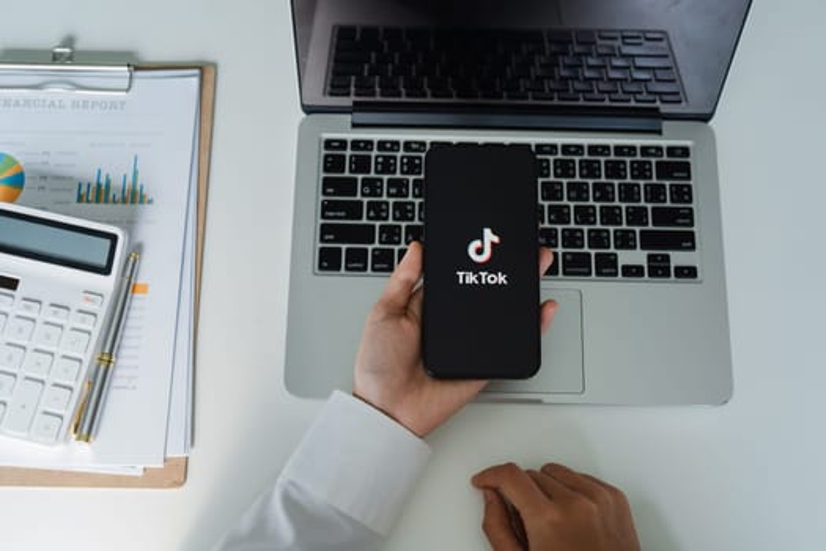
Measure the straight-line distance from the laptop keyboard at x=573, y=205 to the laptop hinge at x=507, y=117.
Around 3.3 inches, point to point.
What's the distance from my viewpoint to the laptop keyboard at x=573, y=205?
Looks like 32.7 inches.
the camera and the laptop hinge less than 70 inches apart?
yes
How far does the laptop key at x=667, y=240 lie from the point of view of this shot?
Estimated at 32.4 inches.
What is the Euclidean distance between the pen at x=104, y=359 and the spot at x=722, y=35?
Around 19.6 inches, point to point.
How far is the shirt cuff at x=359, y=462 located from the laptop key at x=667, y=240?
Straight line: 10.8 inches.
